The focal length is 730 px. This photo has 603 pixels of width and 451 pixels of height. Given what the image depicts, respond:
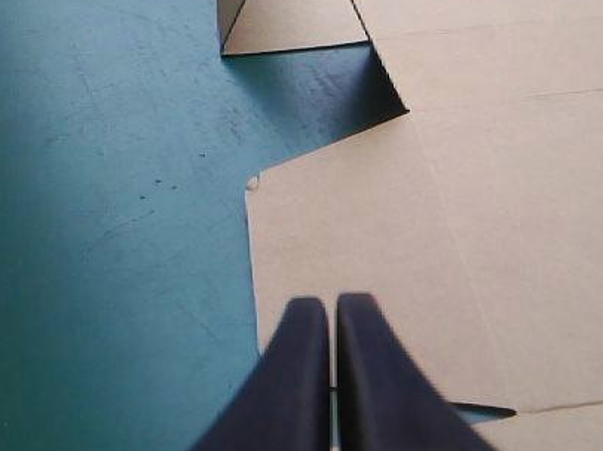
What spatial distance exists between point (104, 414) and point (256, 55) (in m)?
0.263

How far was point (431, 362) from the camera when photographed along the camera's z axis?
311 mm

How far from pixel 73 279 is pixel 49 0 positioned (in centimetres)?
28.2

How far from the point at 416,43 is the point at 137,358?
283 mm

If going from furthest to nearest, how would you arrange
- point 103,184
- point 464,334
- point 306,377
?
1. point 103,184
2. point 464,334
3. point 306,377

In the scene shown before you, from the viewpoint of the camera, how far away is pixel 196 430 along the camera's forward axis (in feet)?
0.970

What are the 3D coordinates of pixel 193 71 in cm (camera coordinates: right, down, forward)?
(-7.0, -10.0, 47.0)

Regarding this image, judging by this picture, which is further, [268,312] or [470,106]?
[470,106]

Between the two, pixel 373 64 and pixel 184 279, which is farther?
pixel 373 64

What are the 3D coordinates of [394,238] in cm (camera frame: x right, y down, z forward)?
(4.6, 0.6, 36.1)

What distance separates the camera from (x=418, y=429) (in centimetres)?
8.0

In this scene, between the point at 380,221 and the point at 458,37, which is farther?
the point at 458,37

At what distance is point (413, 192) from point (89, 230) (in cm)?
16.6

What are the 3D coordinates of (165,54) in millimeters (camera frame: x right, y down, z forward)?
(-91, -115, 487)

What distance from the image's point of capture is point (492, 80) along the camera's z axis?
45.0cm

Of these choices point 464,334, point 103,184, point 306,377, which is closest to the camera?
point 306,377

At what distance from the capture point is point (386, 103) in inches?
17.30

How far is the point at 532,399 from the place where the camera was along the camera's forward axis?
0.975 feet

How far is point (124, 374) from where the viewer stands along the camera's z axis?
31.5cm

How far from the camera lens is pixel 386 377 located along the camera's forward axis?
9.1 cm

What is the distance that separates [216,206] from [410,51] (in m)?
0.185

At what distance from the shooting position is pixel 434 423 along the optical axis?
0.266ft

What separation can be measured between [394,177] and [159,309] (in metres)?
0.141
